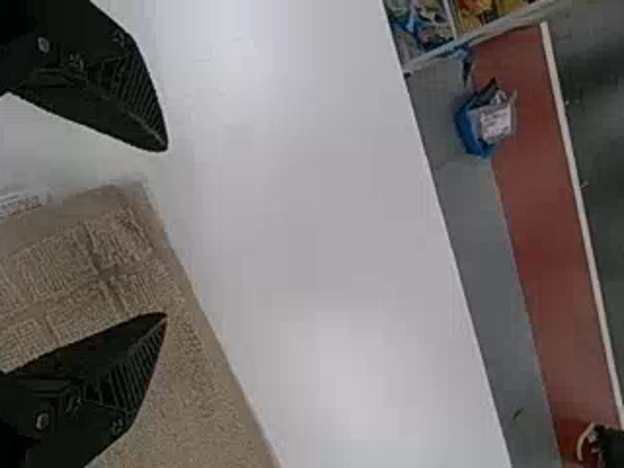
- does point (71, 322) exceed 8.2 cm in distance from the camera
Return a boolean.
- true
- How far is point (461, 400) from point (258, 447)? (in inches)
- 7.8 in
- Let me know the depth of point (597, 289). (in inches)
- 103.9 in
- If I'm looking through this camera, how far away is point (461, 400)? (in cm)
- 35.6 cm
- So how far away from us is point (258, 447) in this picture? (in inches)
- 9.4 in
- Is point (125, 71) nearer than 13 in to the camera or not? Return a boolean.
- true
